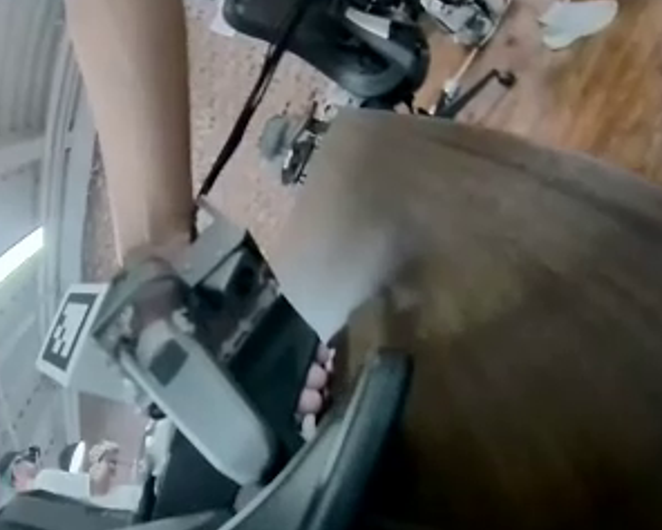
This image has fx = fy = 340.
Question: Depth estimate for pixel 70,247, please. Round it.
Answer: Somewhere near 322cm.

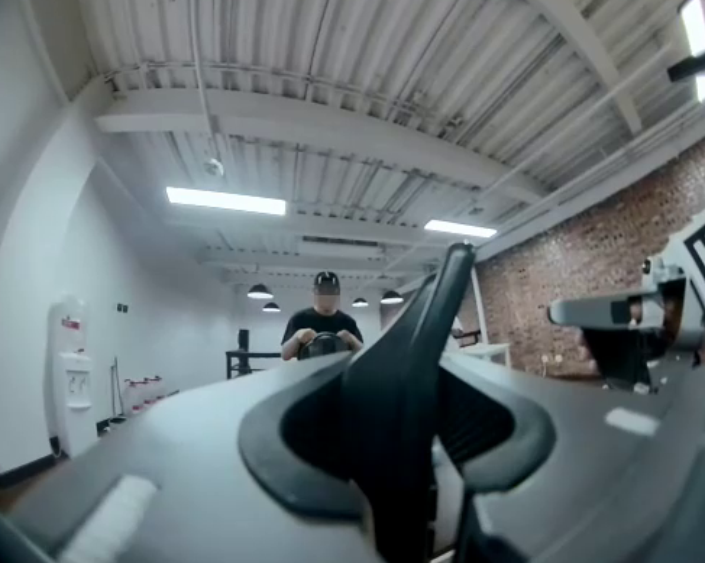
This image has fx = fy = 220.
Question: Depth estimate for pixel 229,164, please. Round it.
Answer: Somewhere near 213cm.

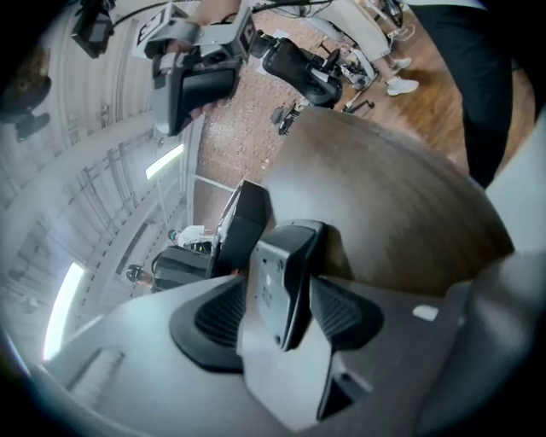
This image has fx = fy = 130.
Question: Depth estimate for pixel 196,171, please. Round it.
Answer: Somewhere near 358cm.

